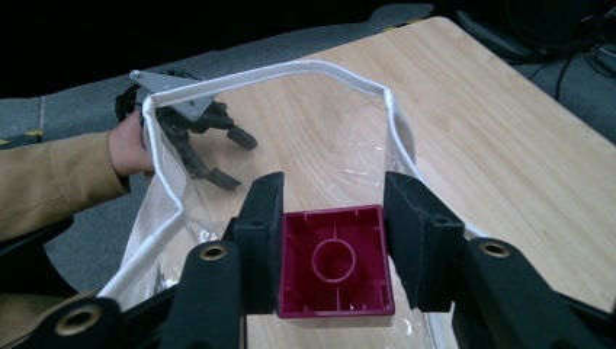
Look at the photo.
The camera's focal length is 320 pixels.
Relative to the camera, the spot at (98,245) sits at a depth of 106.4 centimeters.
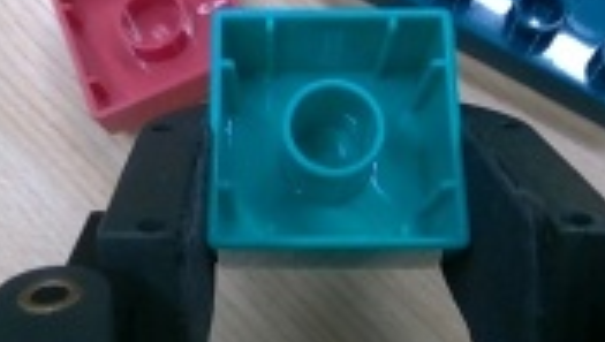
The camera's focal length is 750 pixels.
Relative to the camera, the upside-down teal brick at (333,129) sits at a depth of 9.8 centimeters.
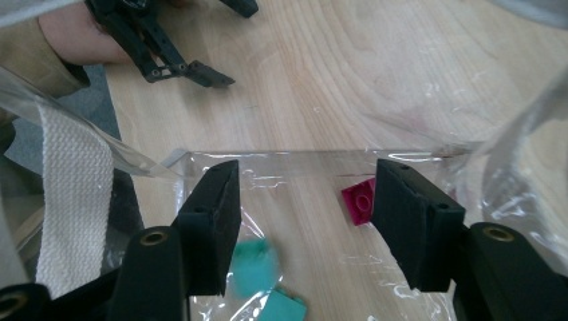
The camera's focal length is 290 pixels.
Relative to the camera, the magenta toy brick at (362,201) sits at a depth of 23.6 centimeters.
